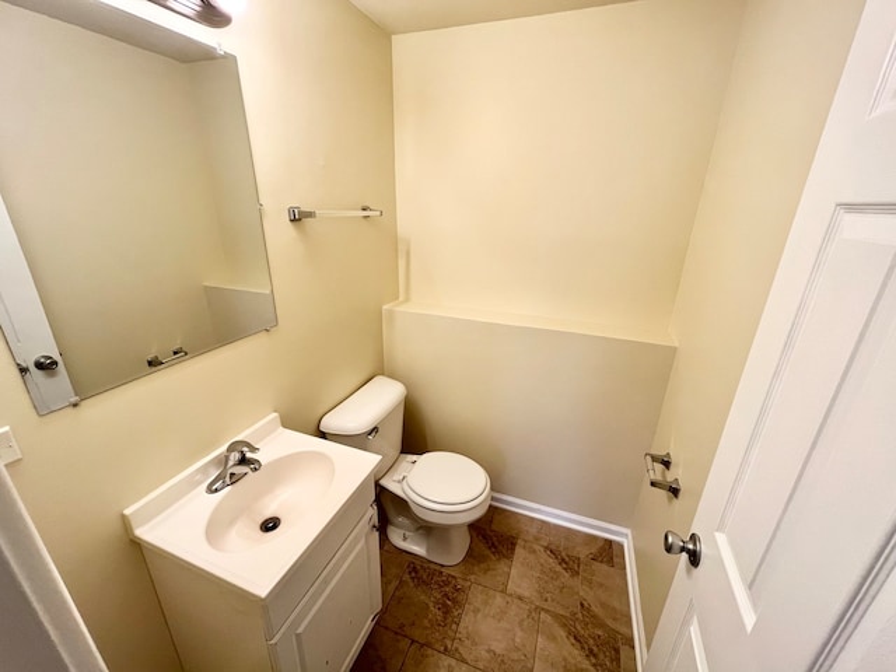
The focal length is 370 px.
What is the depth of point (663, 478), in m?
1.246
